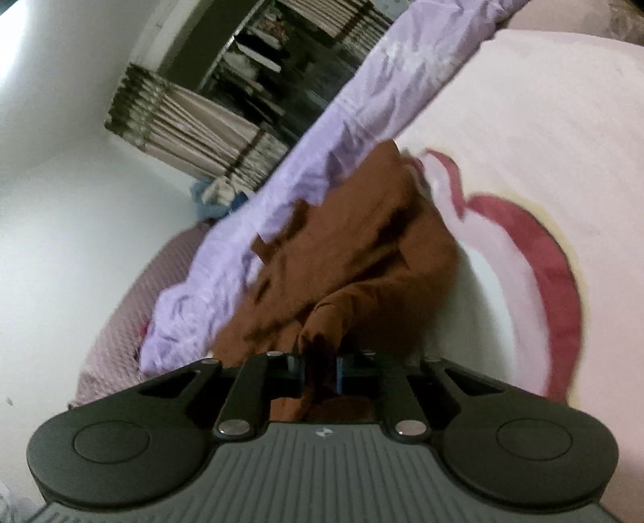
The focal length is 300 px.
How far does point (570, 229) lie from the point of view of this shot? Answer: I'd say 15.0 cm.
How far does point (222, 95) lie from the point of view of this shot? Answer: I'd say 285.0 cm.
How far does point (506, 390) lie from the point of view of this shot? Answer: I'd say 6.4 cm.
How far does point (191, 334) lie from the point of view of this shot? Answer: I'd say 106.5 cm.
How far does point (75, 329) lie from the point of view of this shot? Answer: I'd say 149.3 cm.
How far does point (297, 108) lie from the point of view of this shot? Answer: I'd say 341.1 cm.
